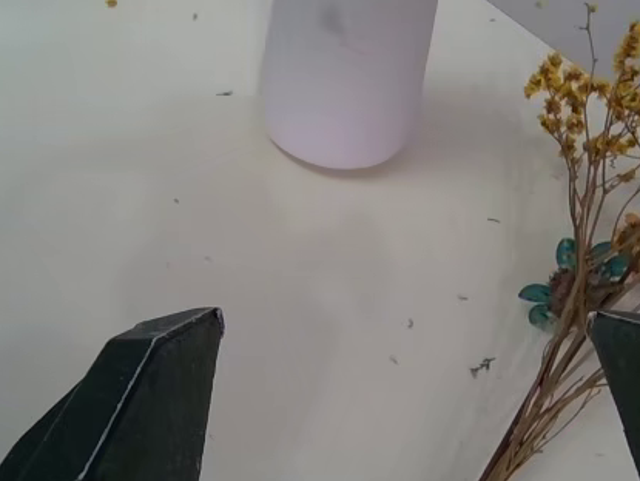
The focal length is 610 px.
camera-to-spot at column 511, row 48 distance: 40 cm.
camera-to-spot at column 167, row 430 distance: 8 cm.
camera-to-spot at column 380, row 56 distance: 25 cm.
